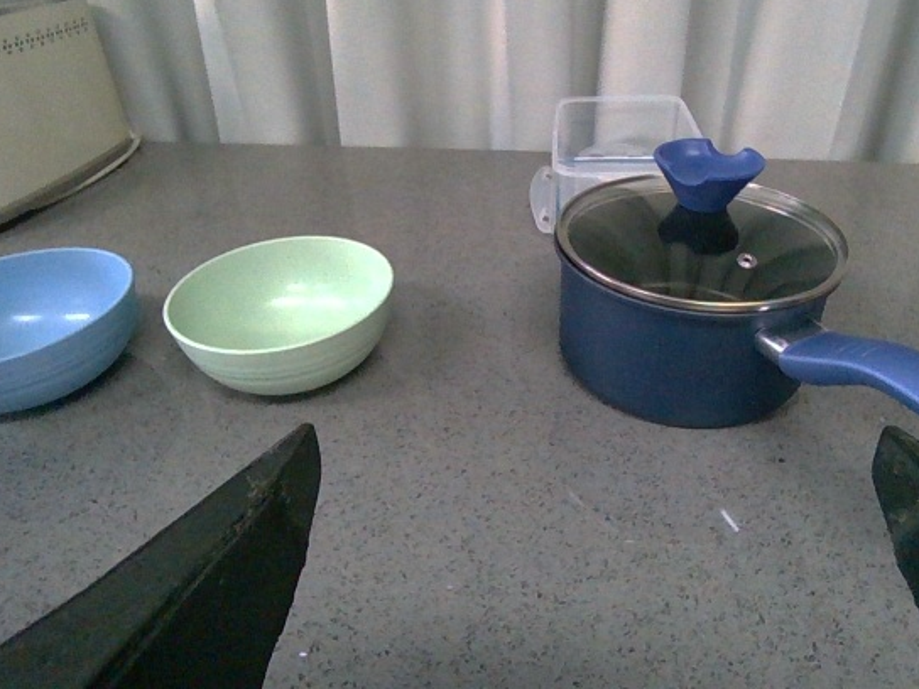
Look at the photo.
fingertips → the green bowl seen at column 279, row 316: 399 mm
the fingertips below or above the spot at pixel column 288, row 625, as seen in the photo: above
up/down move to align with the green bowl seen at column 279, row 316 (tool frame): down: 174 mm
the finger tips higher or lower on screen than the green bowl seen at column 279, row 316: lower
